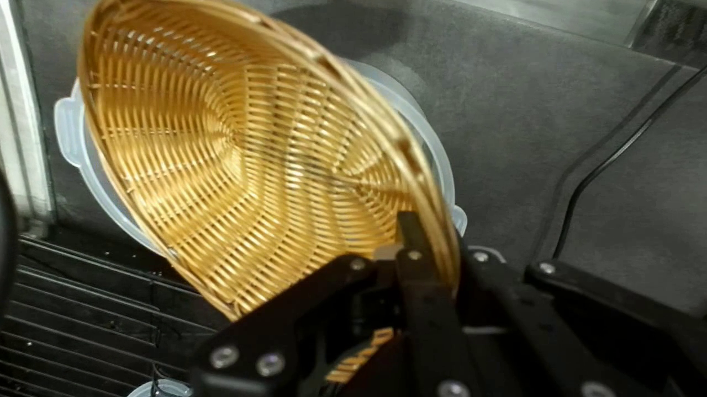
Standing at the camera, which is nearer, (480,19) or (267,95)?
(267,95)

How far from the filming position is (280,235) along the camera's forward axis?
0.766 ft

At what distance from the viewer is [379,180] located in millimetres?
196

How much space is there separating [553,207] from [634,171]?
2.38 inches

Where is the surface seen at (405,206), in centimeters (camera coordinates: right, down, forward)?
(2.3, 0.3, 18.7)

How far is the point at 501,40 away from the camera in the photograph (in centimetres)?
27.1

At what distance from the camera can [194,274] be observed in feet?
0.705

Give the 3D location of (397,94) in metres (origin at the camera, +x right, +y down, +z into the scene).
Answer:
(0.027, -0.066, 0.255)

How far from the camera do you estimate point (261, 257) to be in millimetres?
228

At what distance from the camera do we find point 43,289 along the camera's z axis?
0.425 meters

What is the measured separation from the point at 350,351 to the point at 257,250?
0.408ft

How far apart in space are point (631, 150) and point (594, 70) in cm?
6.8

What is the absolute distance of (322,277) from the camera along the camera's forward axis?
0.113 meters

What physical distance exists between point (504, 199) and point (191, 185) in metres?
0.234

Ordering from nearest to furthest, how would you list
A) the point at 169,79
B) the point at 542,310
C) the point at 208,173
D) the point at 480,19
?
1. the point at 542,310
2. the point at 169,79
3. the point at 208,173
4. the point at 480,19

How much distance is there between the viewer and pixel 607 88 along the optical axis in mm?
274

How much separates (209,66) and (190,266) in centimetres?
10.4

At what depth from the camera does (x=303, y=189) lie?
0.733 feet

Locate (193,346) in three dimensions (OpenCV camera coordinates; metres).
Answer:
(-0.171, 0.156, 0.429)

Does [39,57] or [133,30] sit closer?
[133,30]

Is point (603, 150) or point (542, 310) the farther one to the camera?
point (603, 150)

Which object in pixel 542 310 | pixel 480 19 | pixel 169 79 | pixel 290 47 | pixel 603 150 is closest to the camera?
pixel 542 310
